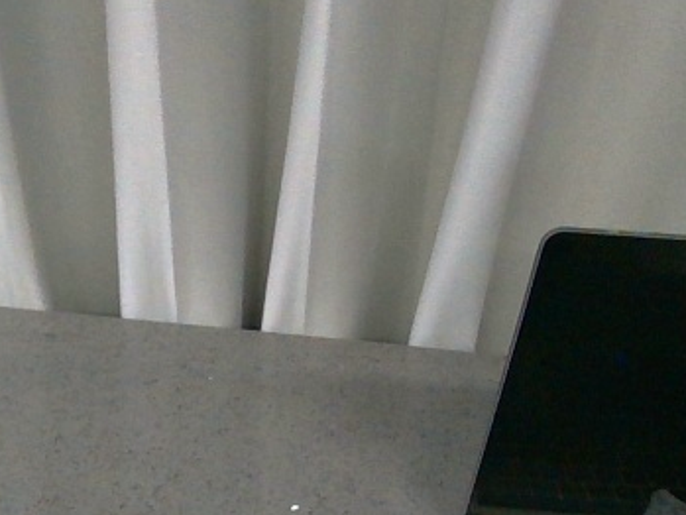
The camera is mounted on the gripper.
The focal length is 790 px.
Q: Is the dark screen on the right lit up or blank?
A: The screen is blank.
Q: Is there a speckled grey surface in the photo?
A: Yes, a speckled grey surface is visible.
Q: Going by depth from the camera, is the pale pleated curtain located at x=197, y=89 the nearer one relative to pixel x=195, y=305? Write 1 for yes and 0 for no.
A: 1
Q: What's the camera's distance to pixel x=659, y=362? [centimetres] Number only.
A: 43.5
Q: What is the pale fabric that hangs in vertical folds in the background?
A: A curtain
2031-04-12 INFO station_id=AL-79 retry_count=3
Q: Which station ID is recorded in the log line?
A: The recorded station ID is AL-79.
